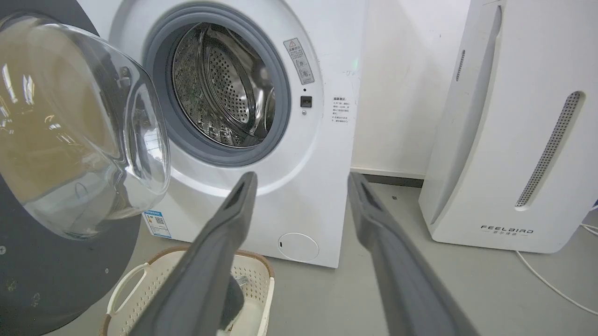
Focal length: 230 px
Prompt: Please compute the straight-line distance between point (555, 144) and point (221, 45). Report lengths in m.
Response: Estimated: 0.976 metres.

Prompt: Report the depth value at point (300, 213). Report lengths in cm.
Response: 56.1 centimetres.

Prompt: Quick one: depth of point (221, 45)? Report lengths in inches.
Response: Roughly 31.0 inches from the viewpoint.

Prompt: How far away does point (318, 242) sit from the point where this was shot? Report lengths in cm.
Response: I'd say 59.9 centimetres.

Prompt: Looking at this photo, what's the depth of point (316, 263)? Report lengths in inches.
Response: Depth: 25.3 inches.

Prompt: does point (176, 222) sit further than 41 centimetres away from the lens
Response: yes

